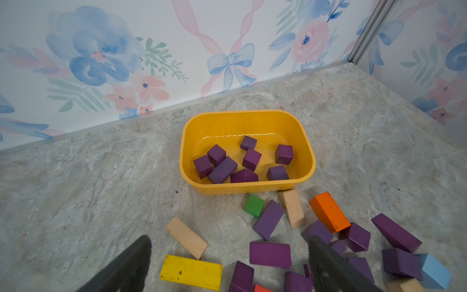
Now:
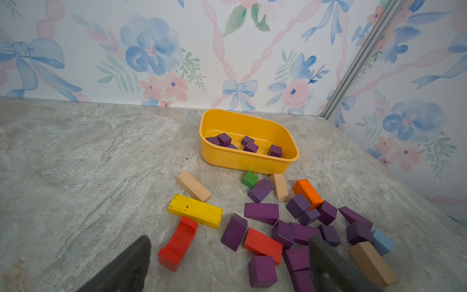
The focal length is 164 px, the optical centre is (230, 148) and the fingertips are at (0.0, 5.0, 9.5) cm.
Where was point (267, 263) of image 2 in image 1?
out of view
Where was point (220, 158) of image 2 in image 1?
[213, 190]
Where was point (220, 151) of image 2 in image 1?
[210, 189]
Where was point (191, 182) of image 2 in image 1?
[182, 233]
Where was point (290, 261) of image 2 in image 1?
out of view
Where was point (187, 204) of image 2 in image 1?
[179, 268]
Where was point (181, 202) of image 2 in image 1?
[172, 267]
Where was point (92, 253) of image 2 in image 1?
out of view
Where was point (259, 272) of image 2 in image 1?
out of view
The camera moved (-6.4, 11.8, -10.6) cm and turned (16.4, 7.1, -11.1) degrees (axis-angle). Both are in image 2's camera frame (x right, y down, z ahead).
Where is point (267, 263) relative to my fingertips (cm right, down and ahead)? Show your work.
In image 1: out of view, so can't triangulate
Estimated depth ≈ 23.1 cm
Right of the camera ≈ 5.2 cm
Down from the camera ≈ 15.2 cm
From the fingertips = (right, down, depth) − fingertips = (5.2, 15.2, 23.1) − (0.0, 5.0, 9.5) = (5.2, 10.2, 13.6) cm
Would closing now pinch that exact spot? no
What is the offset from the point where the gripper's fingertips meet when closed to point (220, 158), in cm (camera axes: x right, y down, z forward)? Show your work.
In image 1: (213, 190)
Lens distortion: small
With the camera's turn undone = (213, 190) rotated by (-16.4, -7.1, 11.1) degrees = (175, 240)
Parallax in y = 240 − 158 = 82 px
Pixels from centre = 240 − 148 = 92 px
Depth = (focal length × move down − pixels from centre × move ahead) ÷ parallax = (164 × 11.8 − 92 × (-10.6)) ÷ 82 = (1935.2 − (-975.2)) ÷ 82 = 2910.4 ÷ 82 = 35.5 cm
Right of the camera = (x − centre x) × depth ÷ focal length = (220 − 230) × 35.5 ÷ 164 = -2.2 cm
Down from the camera = (y − centre y) × depth ÷ focal length = (158 − 148) × 35.5 ÷ 164 = 2.2 cm
From the fingertips = (right, down, depth) − fingertips = (-2.2, 2.2, 35.5) − (0.0, 5.0, 9.5) = (-2.2, -2.8, 26.0) cm
Would closing now pinch that exact spot? no
